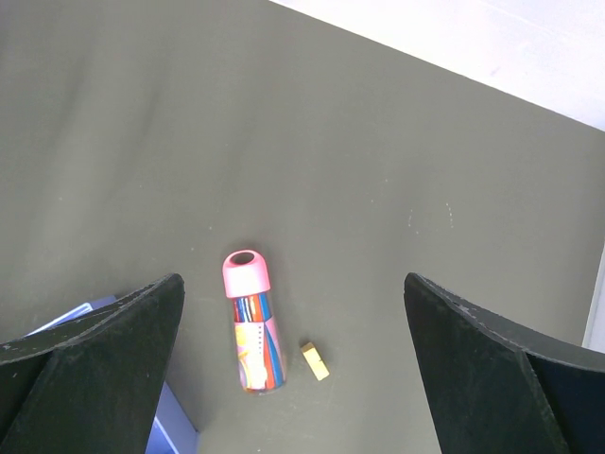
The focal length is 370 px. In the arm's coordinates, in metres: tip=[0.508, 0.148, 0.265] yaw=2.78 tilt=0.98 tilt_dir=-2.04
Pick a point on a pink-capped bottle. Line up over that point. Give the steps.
Pink-capped bottle: at (244, 267)
Where the gripper would land: (262, 272)
Gap right in the picture ≈ -0.017 m
Gap up in the picture ≈ 0.004 m
Picture right, in the arm's axes = (cos(yaw), sin(yaw)) = (cos(2.78), sin(2.78)) = (-0.935, 0.354)
Picture up, in the arm's axes = (-sin(yaw), cos(yaw)) = (-0.354, -0.935)
Move = gap right × picture right + gap up × picture up = -0.017 × (-0.935, 0.354) + 0.004 × (-0.354, -0.935) = (0.014, -0.010) m
Target = tip + move = (0.508, 0.148) + (0.014, -0.010) = (0.522, 0.138) m
Length of the move = √(0.014² + (-0.010)²) = 0.017 m
Lined up already (within 0.02 m)? 0.017 < 0.02, so yes
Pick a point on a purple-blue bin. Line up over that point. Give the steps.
Purple-blue bin: at (173, 435)
Where the gripper would land: (262, 272)
Gap right in the picture ≈ -0.074 m
Gap up in the picture ≈ -0.138 m
Picture right, in the arm's axes = (cos(yaw), sin(yaw)) = (cos(2.78), sin(2.78)) = (-0.935, 0.354)
Picture up, in the arm's axes = (-sin(yaw), cos(yaw)) = (-0.354, -0.935)
Move = gap right × picture right + gap up × picture up = -0.074 × (-0.935, 0.354) + (-0.138) × (-0.354, -0.935) = (0.118, 0.103) m
Target = tip + move = (0.508, 0.148) + (0.118, 0.103) = (0.626, 0.251) m
Length of the move = √(0.118² + 0.103²) = 0.157 m
Lined up already (within 0.02 m)? 0.157 ≥ 0.02, so no
